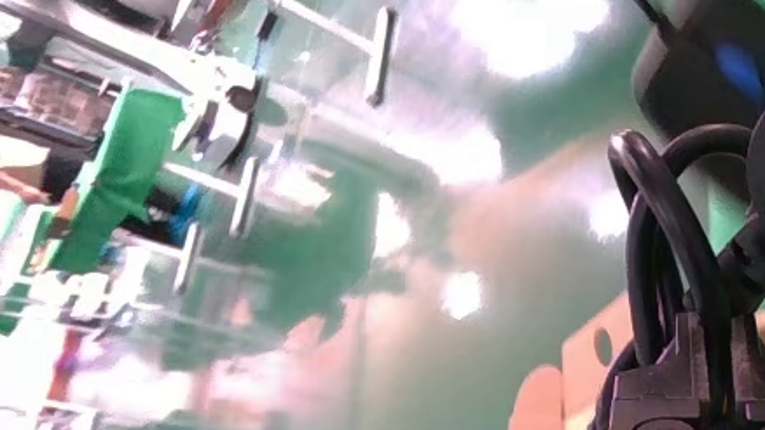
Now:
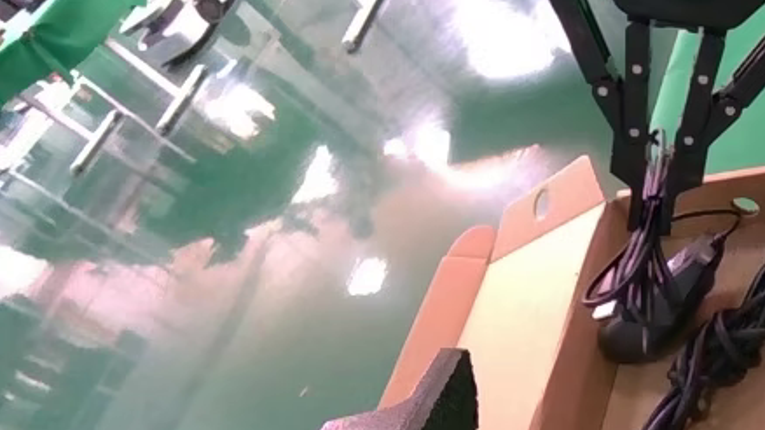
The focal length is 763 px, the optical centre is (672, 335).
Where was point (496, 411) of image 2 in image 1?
out of view
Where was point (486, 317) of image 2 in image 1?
out of view
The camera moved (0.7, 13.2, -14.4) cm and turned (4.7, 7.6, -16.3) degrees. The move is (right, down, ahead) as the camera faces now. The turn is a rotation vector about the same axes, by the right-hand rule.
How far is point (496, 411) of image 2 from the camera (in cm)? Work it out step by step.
In image 1: out of view, so can't triangulate
Depth by eye ≈ 53.4 cm
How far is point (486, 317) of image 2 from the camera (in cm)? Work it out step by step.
In image 1: out of view, so can't triangulate
Depth by eye ≈ 60.7 cm
